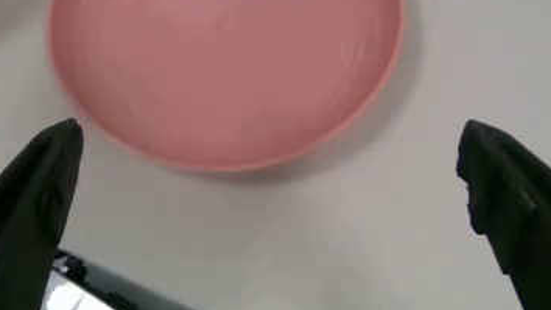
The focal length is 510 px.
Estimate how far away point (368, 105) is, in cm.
21.4
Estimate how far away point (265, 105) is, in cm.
24.1
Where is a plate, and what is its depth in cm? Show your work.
Position in the image: (228, 16)
Edges: (49, 21), (402, 21)
Apparent span = 402 − 49 = 353 px
True span ≈ 16.7 cm
Depth = focal length × true span / apparent span = 510 × 16.7 / 353 = 24.1 cm
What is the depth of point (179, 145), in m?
0.236
